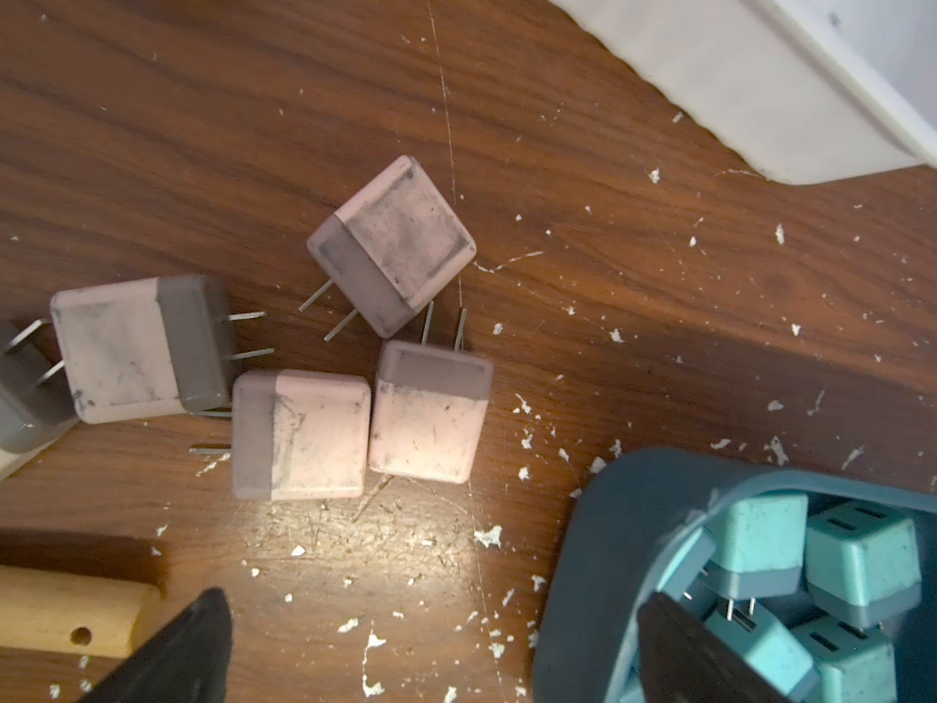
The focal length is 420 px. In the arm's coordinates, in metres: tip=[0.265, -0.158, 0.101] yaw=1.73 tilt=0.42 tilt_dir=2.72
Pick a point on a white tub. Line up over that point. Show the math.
White tub: at (843, 67)
Going straight down, the gripper lands at: (390, 483)
Offset right in the picture ≈ 0.118 m
Offset up in the picture ≈ 0.121 m
Picture right, in the arm's axes = (cos(yaw), sin(yaw)) = (cos(1.73), sin(1.73)) = (-0.159, 0.987)
Picture up, in the arm's axes = (-sin(yaw), cos(yaw)) = (-0.987, -0.159)
Move = offset right · picture right + offset up · picture up = 0.118 · (-0.159, 0.987) + 0.121 · (-0.987, -0.159) = (-0.138, 0.097) m
New position = tip + move = (0.265, -0.158) + (-0.138, 0.097) = (0.127, -0.061) m
Length of the move = √((-0.138)² + 0.097²) = 0.169 m
Lined up to begin with (within 0.02 m)? 0.169 ≥ 0.02, so no
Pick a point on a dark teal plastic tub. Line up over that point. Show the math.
Dark teal plastic tub: at (661, 490)
Going straight down, the gripper lands at: (390, 483)
Offset right in the picture ≈ 0.095 m
Offset up in the picture ≈ -0.002 m
Picture right, in the arm's axes = (cos(yaw), sin(yaw)) = (cos(1.73), sin(1.73)) = (-0.159, 0.987)
Picture up, in the arm's axes = (-sin(yaw), cos(yaw)) = (-0.987, -0.159)
Move = offset right · picture right + offset up · picture up = 0.095 · (-0.159, 0.987) + (-0.002) · (-0.987, -0.159) = (-0.013, 0.094) m
New position = tip + move = (0.265, -0.158) + (-0.013, 0.094) = (0.252, -0.064) m
Length of the move = √((-0.013)² + 0.094²) = 0.095 m
Lined up to begin with (within 0.02 m)? 0.095 ≥ 0.02, so no
